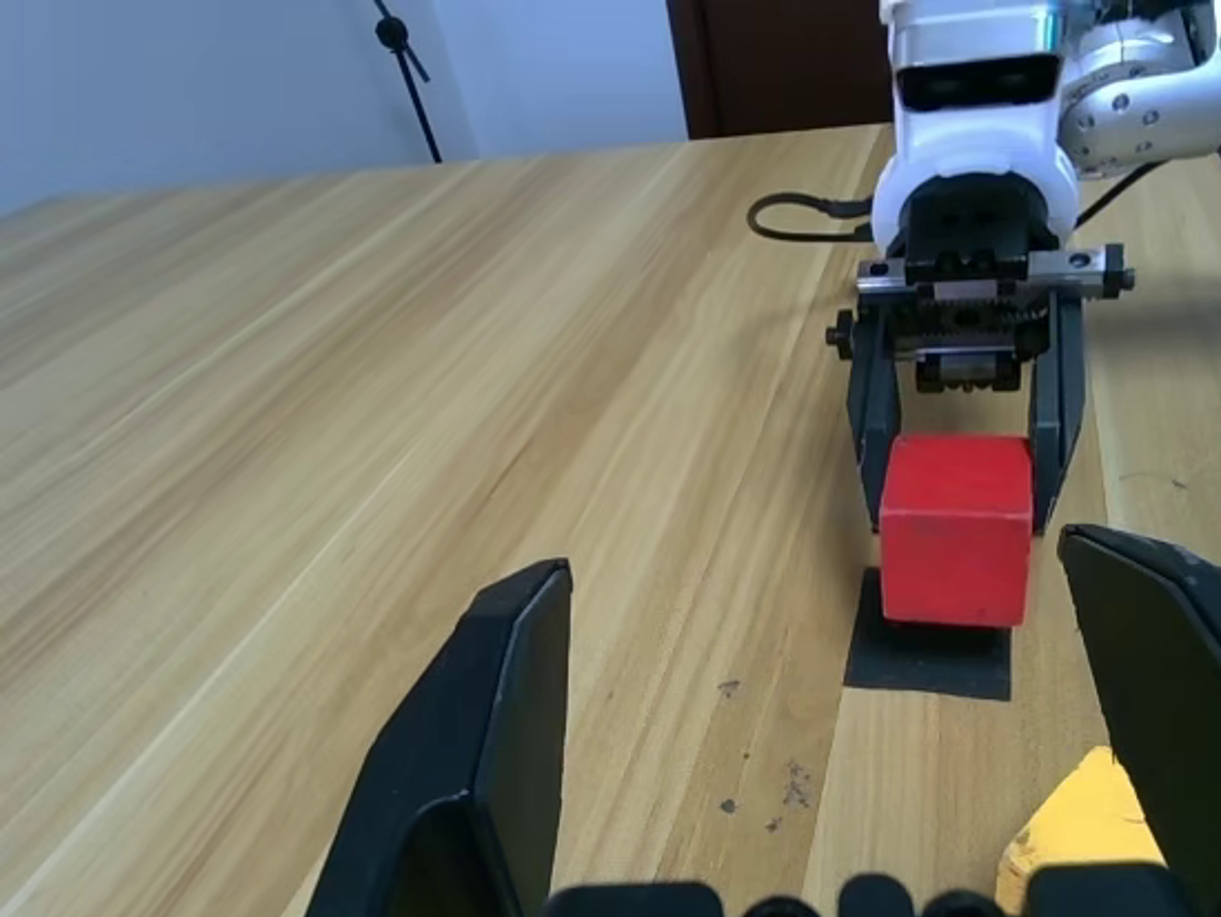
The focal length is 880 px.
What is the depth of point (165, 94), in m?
1.248
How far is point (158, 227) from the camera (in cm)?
77.4
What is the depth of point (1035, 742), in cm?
24.2
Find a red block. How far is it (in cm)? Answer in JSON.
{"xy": [955, 516], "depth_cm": 23.2}
